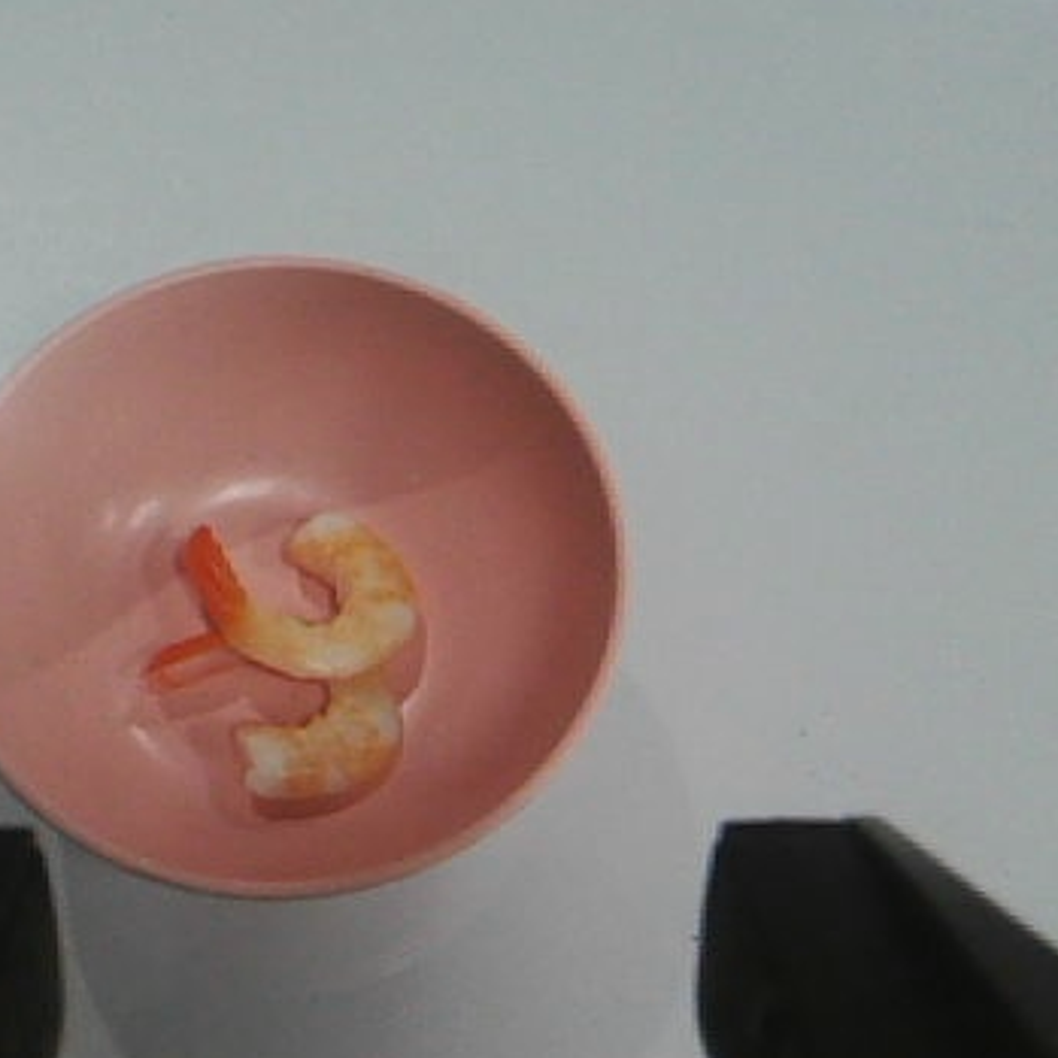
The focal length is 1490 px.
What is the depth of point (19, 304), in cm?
38.1
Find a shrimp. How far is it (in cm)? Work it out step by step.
Position in the image: (344, 747)
Edge pixels: (246, 757), (400, 723)
Apparent size = sqrt((400 - 246)**2 + (757 - 723)**2) = 158 px
Real size ~ 3.4 cm
Distance = focal length * real size / apparent size = 1490 * 3.4 / 158 = 32.1 cm
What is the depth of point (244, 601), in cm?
32.8
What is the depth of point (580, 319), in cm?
38.2
